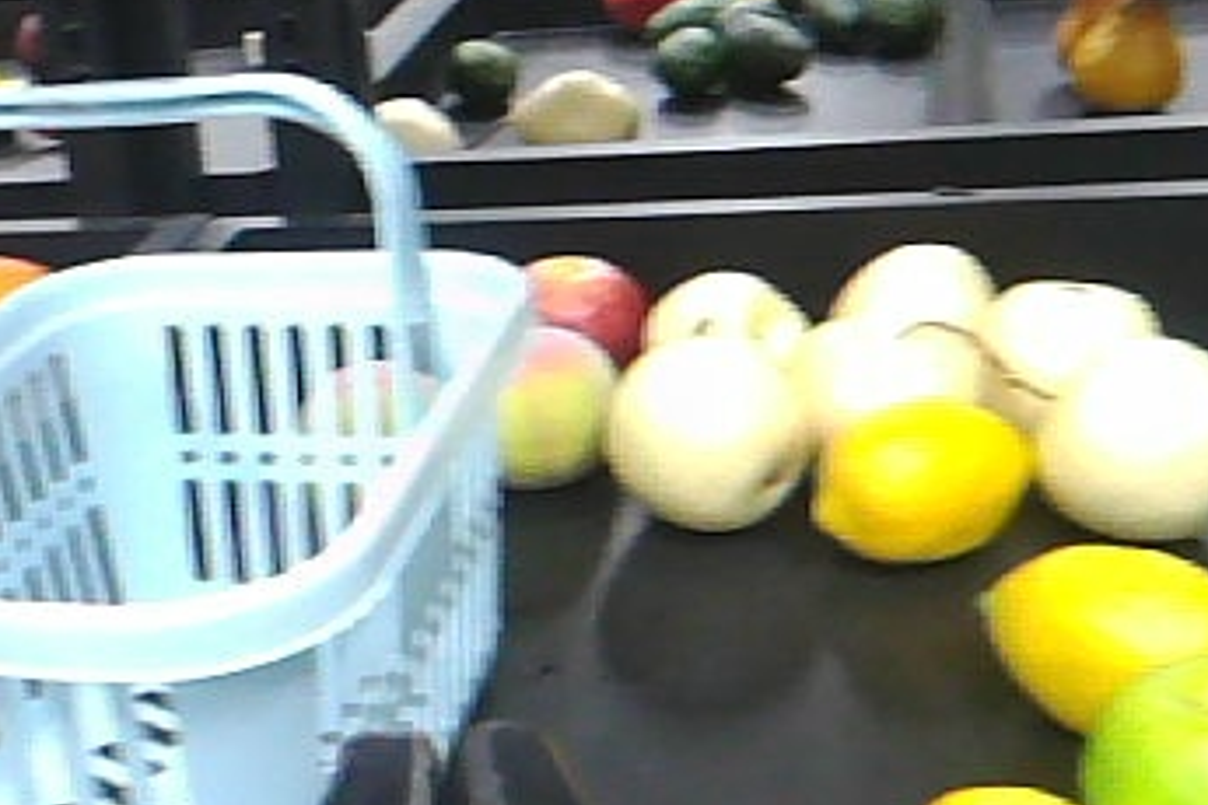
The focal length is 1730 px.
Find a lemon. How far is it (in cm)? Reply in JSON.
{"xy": [1083, 617], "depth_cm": 56.3}
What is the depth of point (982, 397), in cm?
75.2
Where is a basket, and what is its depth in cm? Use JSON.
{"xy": [267, 463], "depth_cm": 68.9}
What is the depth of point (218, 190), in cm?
109.7
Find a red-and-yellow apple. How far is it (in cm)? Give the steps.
Pixel: (554, 407)
Edge pixels: (539, 489), (569, 331)
Span in the image = sqrt((569 - 539)^2 + (489 - 331)^2) = 161 px
Actual span ≈ 7.5 cm
Distance = focal length * actual span / span in the image = 1730 * 7.5 / 161 = 80.6 cm
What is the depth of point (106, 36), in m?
1.011
